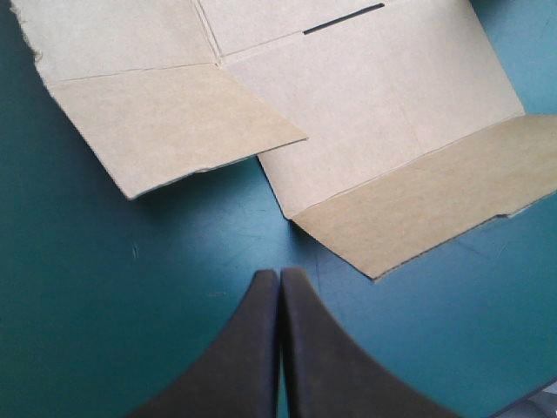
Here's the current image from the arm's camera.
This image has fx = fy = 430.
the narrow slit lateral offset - 2.8cm to the right
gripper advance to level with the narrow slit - 20.2cm
